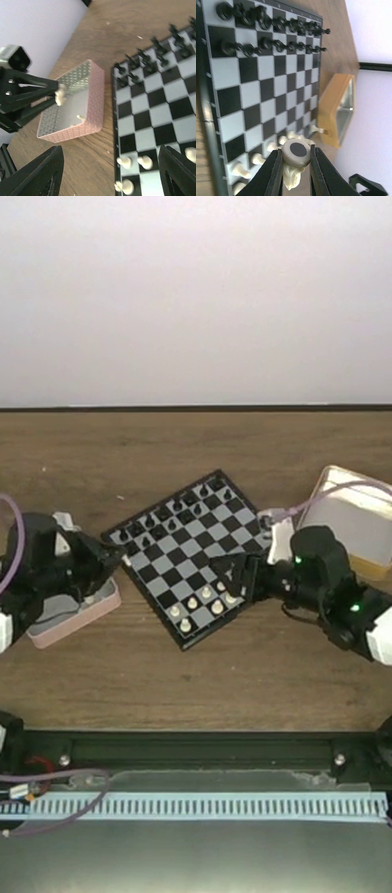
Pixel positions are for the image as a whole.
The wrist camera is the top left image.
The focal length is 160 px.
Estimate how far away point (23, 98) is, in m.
0.21
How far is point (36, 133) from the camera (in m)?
0.50
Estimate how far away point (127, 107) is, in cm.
29.6
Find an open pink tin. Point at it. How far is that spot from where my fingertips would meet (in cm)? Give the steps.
Where the fingertips would meet: pixel (110, 155), depth ≈ 9.5 cm
Open pink tin: pixel (94, 98), depth ≈ 34.4 cm
Ahead = object depth - fingertip depth = 34.4 - 9.5 = 24.9 cm
Right of the fingertips ≈ -3.1 cm
Down from the fingertips ≈ -3.4 cm
Straight-line distance = √(ahead² + right² + down²) = √(24.9² + (-3.1)² + (-3.4)²) = 25.3 cm
